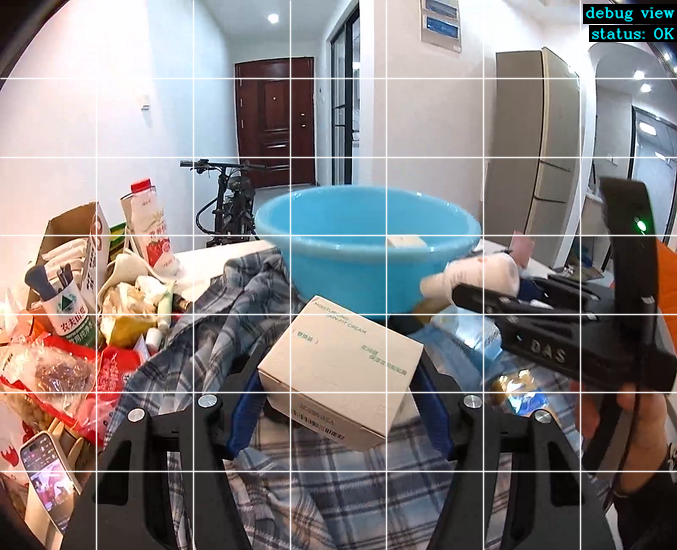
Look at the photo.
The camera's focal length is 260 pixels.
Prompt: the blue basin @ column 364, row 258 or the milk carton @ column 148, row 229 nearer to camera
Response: the blue basin

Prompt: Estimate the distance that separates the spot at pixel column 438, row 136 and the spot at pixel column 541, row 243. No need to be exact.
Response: around 41 in

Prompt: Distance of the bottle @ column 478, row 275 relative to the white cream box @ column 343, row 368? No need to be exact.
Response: around 5 in

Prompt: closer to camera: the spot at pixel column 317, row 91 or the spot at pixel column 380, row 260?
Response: the spot at pixel column 380, row 260

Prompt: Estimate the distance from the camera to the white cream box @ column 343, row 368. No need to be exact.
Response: around 3 in

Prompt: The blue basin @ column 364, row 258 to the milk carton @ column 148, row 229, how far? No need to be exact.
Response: around 15 in

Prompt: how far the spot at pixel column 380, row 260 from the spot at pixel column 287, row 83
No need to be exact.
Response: around 161 in

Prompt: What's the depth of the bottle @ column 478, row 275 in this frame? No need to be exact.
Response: around 7 in

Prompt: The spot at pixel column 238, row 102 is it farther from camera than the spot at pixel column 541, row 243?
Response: yep

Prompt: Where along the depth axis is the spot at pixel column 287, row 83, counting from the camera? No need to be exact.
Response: around 116 in

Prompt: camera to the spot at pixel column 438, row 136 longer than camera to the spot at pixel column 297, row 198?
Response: yep

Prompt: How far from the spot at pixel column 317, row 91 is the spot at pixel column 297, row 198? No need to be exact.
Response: around 142 in

